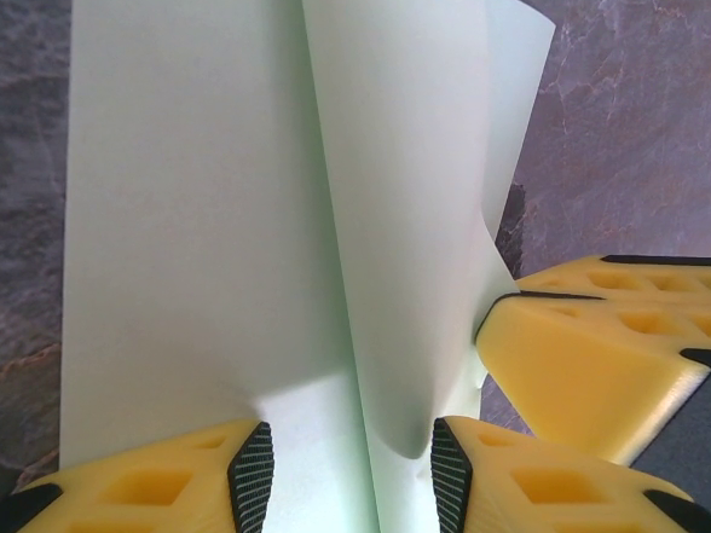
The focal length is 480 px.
Given point (x=583, y=150) and point (x=65, y=490), the farther one from the lens is point (x=583, y=150).
Relative to the camera, point (x=221, y=452) sits at a depth of 7.3 cm.
Point (x=185, y=417) and point (x=695, y=71) are 20.3 cm apart.
Of point (x=181, y=458) and point (x=695, y=71), the more remote from the camera is point (x=695, y=71).
As far as I can tell, point (x=185, y=417) is 8.0 cm from the camera.
Point (x=221, y=452) and point (x=583, y=150) sit about 12.5 cm from each other.
Point (x=168, y=189) appears at a camera distance of 6.6 cm.
